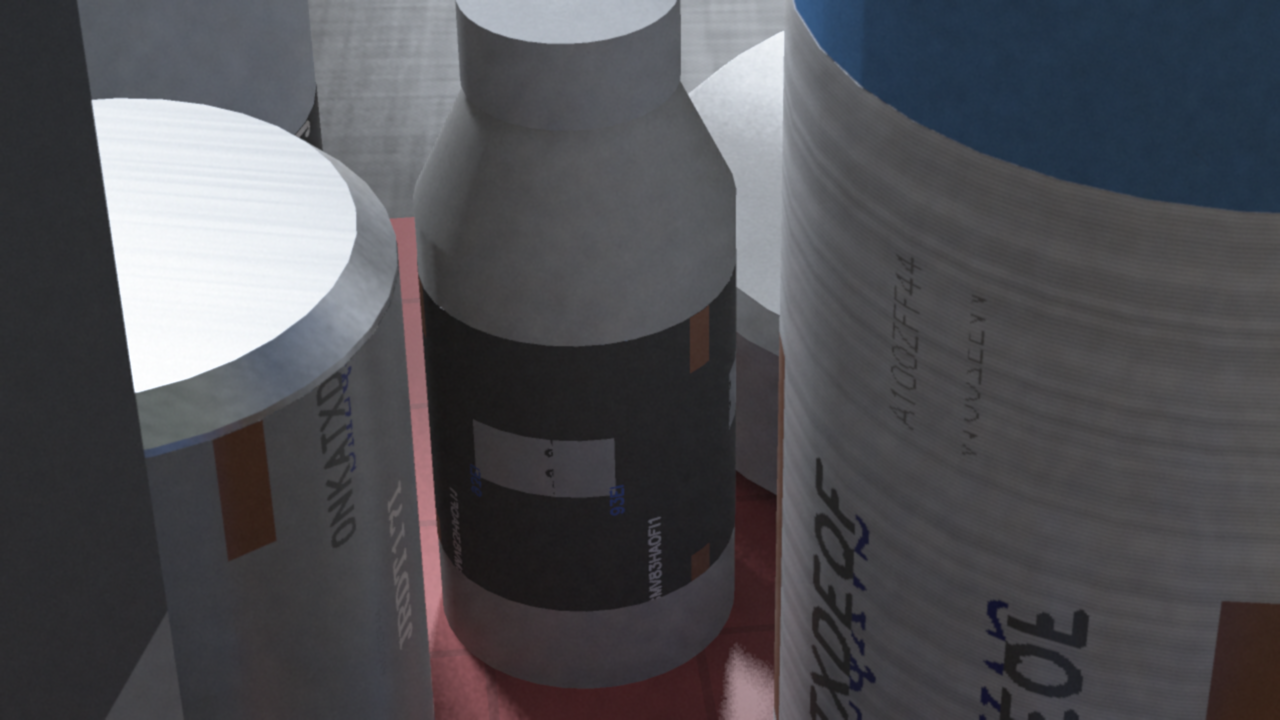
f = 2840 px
depth to the bottle at pixel column 579, row 345:
383 millimeters
camera depth of the surface at column 657, row 404:
392 millimeters
the surface at column 668, row 403 depth:
393 millimeters
lens-to-surface at column 868, row 435 distance:
273 millimeters
far object the surface at column 742, row 252 vs the surface at column 339, row 319:
the surface at column 742, row 252
the bottle at pixel column 579, row 345 / the surface at column 657, row 404 distance:
16 millimeters
the surface at column 1005, row 674 distance to camera:
274 millimeters
distance from camera to the surface at column 474, row 389:
393 millimeters
